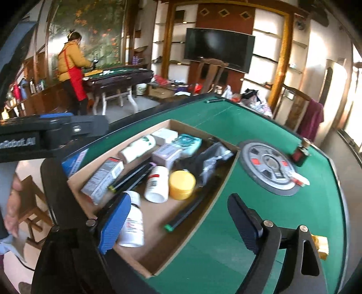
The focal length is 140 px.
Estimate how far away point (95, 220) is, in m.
0.070
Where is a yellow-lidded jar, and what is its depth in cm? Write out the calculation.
Position in the image: (182, 185)
Opposite edges: (182, 170), (182, 200)
Apparent size = 200 − 170 = 30 px
True size ≈ 4.8 cm
Distance from the camera = focal length × true size / apparent size = 140 × 4.8 / 30 = 22.4 cm
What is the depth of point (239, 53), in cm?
153.4
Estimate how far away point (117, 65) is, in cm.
239.5
